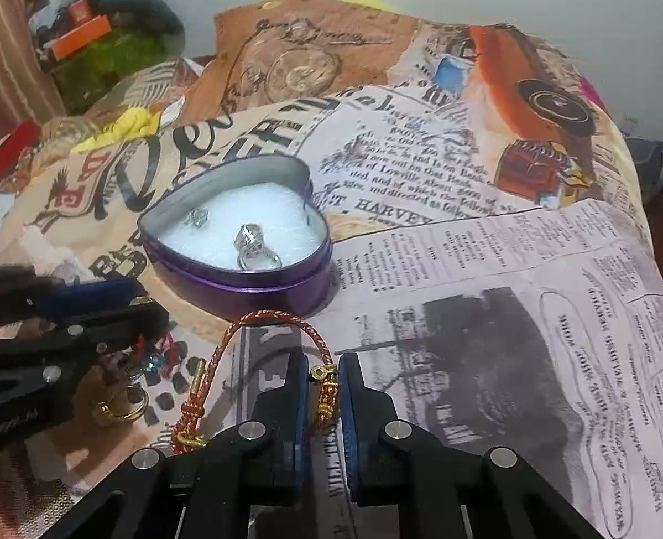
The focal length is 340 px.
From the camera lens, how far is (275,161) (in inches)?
7.87

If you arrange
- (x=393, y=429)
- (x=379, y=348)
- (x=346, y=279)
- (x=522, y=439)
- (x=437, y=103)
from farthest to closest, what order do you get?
(x=437, y=103)
(x=346, y=279)
(x=379, y=348)
(x=522, y=439)
(x=393, y=429)

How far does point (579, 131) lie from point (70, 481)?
2.098 ft

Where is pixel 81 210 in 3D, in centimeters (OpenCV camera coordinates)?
(-23.1, -5.7, 25.3)

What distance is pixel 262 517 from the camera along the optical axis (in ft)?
0.29

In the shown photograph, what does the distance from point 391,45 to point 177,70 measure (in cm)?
70.6

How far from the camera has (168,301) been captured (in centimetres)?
16.2

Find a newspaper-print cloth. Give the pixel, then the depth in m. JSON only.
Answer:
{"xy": [522, 302], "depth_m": 0.154}

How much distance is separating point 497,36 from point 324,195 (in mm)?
617

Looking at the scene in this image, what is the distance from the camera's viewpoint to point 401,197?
0.694 ft

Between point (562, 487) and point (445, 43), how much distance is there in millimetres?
731

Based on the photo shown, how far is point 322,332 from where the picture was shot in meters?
0.15

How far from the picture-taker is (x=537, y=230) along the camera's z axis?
0.19 metres

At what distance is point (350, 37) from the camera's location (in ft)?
1.59

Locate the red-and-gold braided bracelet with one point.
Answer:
[273, 321]

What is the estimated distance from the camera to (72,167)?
28.5cm

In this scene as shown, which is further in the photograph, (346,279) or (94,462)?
(346,279)

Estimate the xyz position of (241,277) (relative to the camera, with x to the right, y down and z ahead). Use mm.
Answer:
(-37, 3, 137)

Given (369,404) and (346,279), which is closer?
(369,404)
